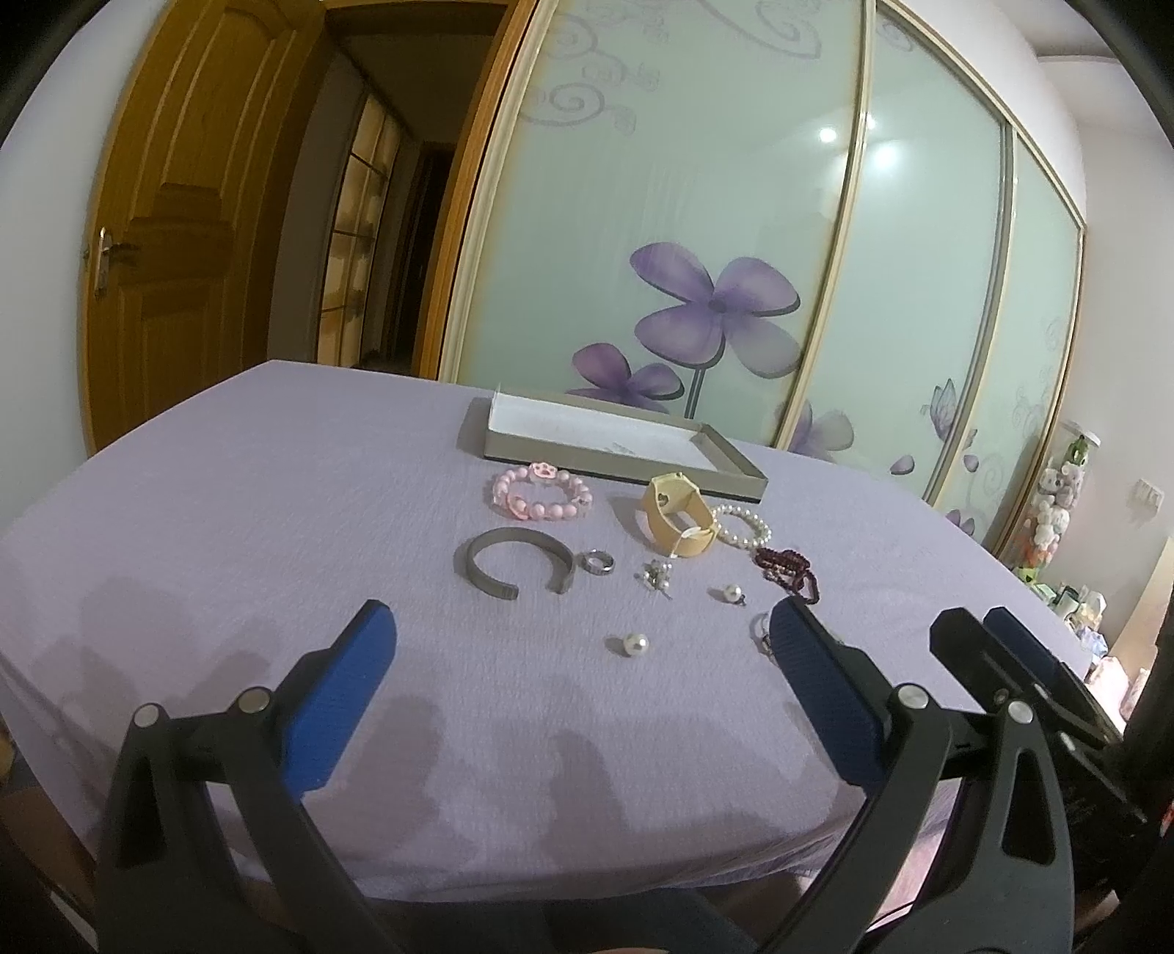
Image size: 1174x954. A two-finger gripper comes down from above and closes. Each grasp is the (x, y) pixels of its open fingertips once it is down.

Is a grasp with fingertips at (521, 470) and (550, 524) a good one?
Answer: Yes

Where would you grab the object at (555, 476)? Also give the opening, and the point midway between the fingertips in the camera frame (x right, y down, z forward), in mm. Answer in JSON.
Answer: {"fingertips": [[487, 483], [597, 506]], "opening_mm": 90, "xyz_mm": [-34, 13, 359]}

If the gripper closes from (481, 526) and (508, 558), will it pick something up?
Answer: Yes

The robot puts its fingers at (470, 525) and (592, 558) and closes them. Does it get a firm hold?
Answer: No

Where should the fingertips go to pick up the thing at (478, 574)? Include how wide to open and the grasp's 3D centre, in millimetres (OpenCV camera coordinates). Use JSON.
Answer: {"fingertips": [[451, 550], [591, 577]], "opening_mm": 88, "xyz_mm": [-39, 52, 271]}

